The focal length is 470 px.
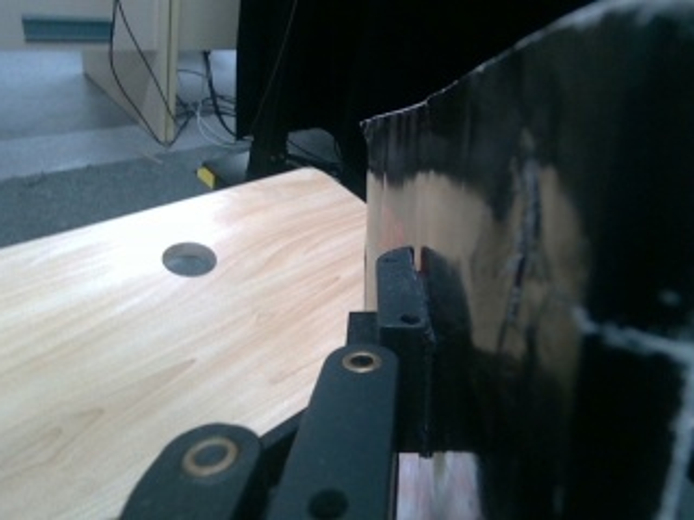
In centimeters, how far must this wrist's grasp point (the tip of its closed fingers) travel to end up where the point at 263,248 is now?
41.0

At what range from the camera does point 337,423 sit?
6.2 centimetres

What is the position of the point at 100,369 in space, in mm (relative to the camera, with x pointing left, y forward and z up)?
(182, 360, -81)

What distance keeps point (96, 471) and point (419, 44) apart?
1.413m

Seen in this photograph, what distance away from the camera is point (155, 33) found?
1.477 m

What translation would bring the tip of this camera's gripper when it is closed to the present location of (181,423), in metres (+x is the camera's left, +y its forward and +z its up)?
(0.135, 0.231, -0.110)

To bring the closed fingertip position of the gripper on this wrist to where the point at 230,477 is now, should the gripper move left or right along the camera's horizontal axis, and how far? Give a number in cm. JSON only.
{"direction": "left", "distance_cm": 3.1}

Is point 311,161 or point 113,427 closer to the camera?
point 113,427

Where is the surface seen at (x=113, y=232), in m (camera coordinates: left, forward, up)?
(0.224, 0.468, 0.026)

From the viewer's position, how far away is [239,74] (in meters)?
1.477

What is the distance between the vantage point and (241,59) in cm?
144.7

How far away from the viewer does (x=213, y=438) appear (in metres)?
0.064

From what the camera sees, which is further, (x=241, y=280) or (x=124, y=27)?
(x=124, y=27)

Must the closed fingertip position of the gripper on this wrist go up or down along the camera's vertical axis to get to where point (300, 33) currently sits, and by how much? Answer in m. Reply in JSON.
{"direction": "up", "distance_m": 0.670}

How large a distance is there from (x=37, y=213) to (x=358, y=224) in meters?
1.120

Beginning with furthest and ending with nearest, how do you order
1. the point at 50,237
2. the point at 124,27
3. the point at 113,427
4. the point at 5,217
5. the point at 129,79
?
1. the point at 129,79
2. the point at 124,27
3. the point at 5,217
4. the point at 50,237
5. the point at 113,427

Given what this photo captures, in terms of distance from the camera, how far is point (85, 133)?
1.657 meters

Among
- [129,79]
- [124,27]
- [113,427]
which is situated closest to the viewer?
[113,427]

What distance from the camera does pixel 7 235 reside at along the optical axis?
123.4 centimetres

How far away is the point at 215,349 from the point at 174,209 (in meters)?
0.193

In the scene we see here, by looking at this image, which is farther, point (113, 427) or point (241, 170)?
point (241, 170)

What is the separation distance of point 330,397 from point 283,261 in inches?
17.28

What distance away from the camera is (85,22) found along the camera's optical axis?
1324 mm

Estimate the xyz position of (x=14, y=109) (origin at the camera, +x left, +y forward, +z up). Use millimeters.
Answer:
(1110, 1641, 505)

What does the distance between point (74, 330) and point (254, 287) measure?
151 millimetres

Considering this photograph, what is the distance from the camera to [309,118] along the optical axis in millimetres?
1661

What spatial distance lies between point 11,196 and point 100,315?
1212 mm
